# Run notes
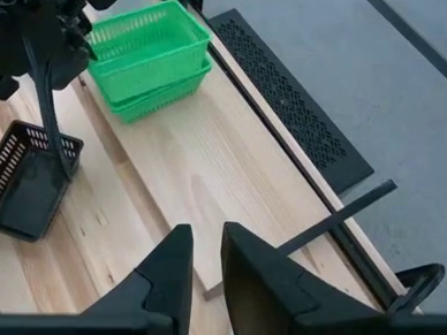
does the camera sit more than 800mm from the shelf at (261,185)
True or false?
False.
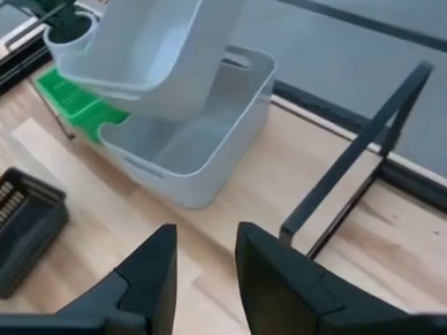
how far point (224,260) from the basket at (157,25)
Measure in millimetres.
About 291mm.
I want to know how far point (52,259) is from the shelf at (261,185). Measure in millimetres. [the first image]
About 306mm.
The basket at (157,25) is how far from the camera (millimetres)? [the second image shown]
About 443mm.
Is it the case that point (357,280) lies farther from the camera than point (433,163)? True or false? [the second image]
False.
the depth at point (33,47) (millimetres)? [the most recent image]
About 736mm.
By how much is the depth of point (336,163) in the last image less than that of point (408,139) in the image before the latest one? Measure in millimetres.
1394mm.
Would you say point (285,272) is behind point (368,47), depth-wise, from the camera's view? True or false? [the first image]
False.
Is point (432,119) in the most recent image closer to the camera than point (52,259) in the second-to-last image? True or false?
False.
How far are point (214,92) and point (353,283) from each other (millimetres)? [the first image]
About 339mm.
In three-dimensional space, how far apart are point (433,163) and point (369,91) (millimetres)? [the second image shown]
About 421mm.
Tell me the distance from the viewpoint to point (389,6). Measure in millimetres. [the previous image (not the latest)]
About 2040mm.
